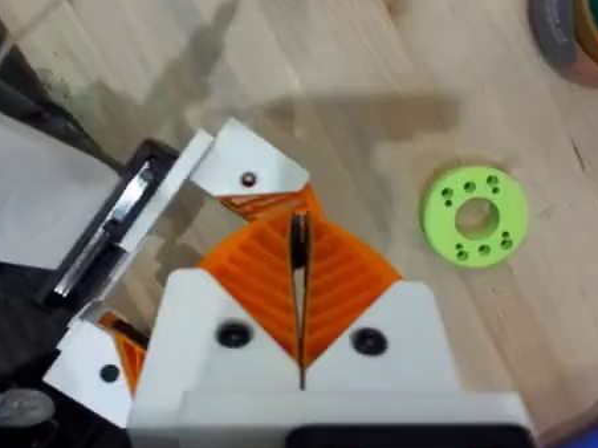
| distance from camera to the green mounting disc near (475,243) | 41.7 centimetres |
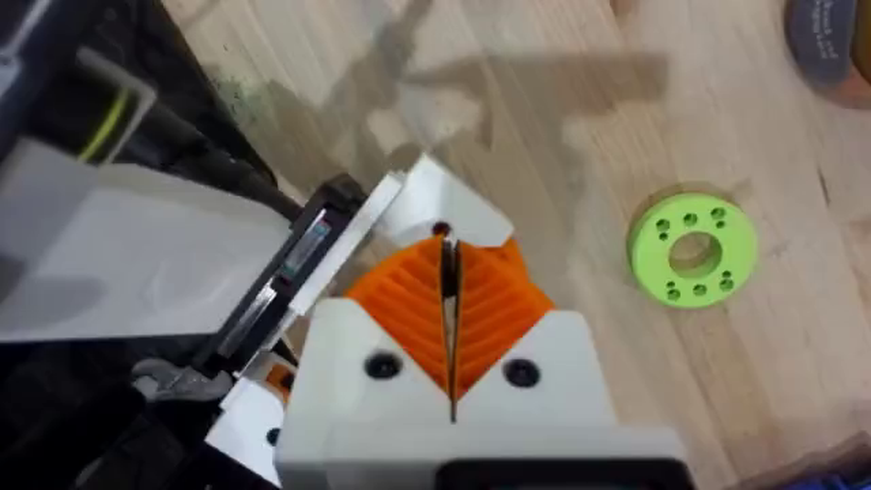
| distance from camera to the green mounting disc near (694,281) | 37.5 centimetres |
